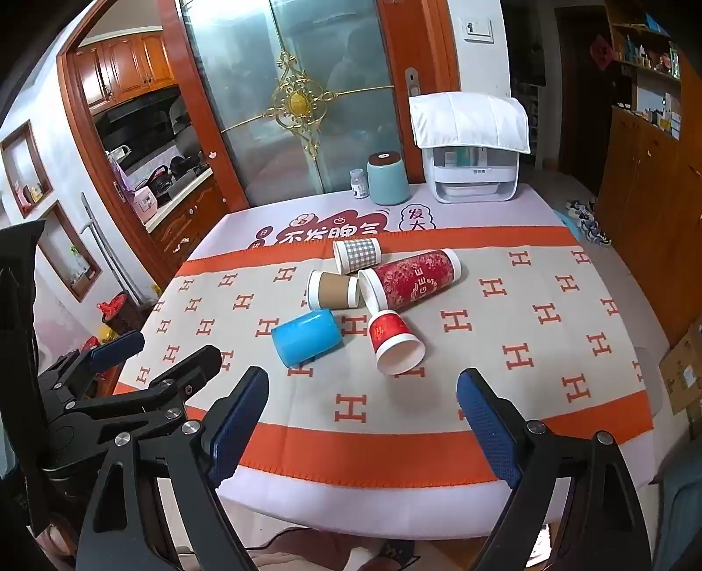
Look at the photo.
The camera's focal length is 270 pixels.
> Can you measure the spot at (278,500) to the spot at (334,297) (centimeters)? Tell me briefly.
Roughly 35.7 cm in a straight line.
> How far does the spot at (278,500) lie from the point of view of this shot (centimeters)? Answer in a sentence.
It's about 29.8 cm away.
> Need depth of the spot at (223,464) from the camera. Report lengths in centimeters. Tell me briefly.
Roughly 6.8 cm.
